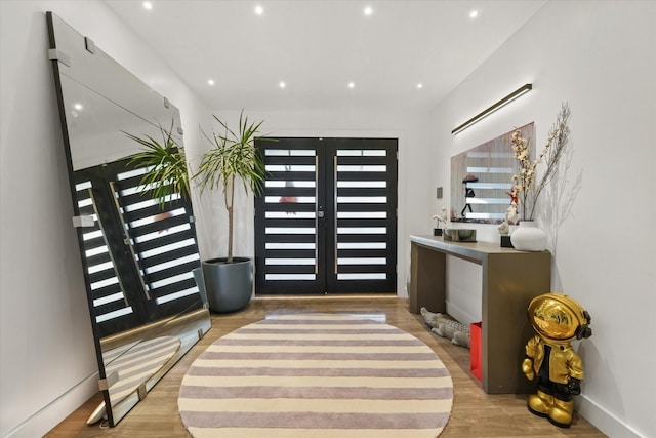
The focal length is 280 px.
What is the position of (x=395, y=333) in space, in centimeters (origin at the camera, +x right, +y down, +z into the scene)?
(63, 107, 264)

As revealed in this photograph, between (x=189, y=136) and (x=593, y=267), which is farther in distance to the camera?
(x=189, y=136)

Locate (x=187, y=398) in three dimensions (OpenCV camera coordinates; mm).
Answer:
(-852, 1084, 1715)

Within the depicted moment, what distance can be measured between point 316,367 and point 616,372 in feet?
5.50

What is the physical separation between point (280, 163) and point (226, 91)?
1.04 meters

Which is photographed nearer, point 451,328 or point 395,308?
point 451,328

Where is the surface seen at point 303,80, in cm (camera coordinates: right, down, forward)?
(-25, -145, 297)

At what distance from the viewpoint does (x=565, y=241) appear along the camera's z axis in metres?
1.72

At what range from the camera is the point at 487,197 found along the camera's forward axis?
252 centimetres

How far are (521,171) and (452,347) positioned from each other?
1505mm

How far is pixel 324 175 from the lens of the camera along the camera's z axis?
382 centimetres

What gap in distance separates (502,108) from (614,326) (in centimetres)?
172

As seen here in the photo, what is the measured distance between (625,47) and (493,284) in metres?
1.37

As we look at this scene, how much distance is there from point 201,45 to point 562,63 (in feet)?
8.65

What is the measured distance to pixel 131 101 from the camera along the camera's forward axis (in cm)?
207

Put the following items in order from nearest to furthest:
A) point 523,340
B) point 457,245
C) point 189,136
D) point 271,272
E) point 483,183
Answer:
point 523,340 < point 457,245 < point 483,183 < point 189,136 < point 271,272

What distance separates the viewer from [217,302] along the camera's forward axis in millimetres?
3131

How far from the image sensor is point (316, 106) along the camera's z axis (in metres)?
3.66

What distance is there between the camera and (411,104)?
3.58 metres

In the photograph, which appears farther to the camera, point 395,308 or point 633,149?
point 395,308

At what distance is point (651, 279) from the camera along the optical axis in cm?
128

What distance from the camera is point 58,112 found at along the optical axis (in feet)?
5.17

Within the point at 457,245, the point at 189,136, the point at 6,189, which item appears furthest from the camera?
the point at 189,136
